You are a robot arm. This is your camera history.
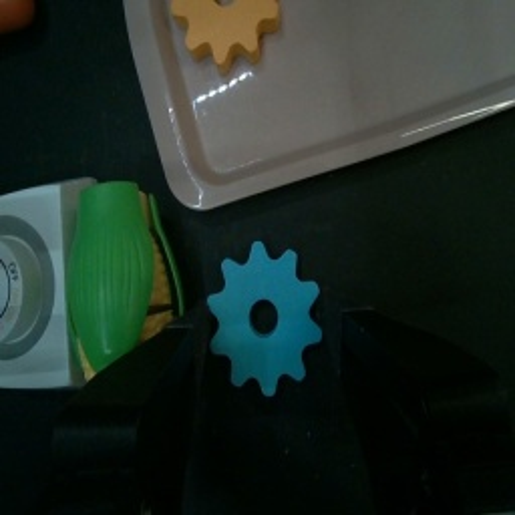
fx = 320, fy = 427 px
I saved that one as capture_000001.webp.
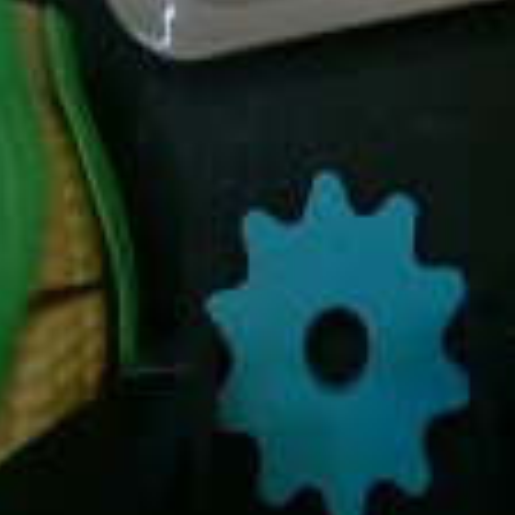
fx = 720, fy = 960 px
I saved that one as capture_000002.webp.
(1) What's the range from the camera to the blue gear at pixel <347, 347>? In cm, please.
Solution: Along the camera's viewing axis, the blue gear at pixel <347, 347> is 14.4 centimetres out.
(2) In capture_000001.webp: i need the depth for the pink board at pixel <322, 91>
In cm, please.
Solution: The distance between the camera and the pink board at pixel <322, 91> comes out to 14.5 centimetres.
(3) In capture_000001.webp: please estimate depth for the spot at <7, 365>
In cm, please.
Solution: The spot at <7, 365> lies at roughly 12.4 centimetres from the camera.
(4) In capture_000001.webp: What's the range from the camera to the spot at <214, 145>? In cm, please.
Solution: Measured from the camera, the spot at <214, 145> is 14.8 centimetres away.
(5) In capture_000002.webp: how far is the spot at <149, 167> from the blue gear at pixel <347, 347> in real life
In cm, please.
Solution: The distance of the blue gear at pixel <347, 347> from the spot at <149, 167> is about 4.8 centimetres.
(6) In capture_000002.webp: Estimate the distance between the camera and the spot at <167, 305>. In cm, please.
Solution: The distance from the camera to the spot at <167, 305> is 14.9 centimetres.
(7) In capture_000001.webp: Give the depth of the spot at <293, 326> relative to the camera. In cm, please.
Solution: The spot at <293, 326> is at a depth of 14.2 centimetres.
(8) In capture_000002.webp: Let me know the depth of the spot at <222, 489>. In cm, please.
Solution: Judging by eye, the spot at <222, 489> is 15.0 centimetres from the camera.
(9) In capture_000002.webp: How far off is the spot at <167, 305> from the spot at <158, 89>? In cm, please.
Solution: A string stretched from the spot at <158, 89> to the spot at <167, 305> would measure 3.3 centimetres.
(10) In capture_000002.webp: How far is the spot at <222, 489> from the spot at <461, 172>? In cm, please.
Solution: The spot at <222, 489> and the spot at <461, 172> sit about 6.9 centimetres from each other.
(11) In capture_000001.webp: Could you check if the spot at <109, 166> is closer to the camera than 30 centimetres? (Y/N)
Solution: Y.
